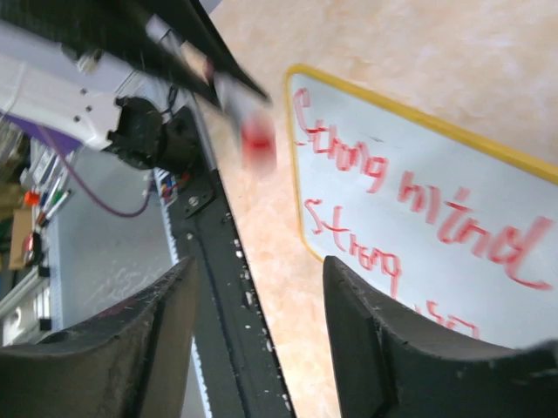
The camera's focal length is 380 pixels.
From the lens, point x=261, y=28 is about 58.3cm away.
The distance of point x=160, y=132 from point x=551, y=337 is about 48.9cm.
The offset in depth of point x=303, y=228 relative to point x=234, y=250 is -11.1cm.
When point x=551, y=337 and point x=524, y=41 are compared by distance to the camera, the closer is point x=551, y=337.
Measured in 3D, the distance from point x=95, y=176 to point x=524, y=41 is 76.7cm.
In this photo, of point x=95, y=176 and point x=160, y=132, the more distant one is point x=95, y=176.
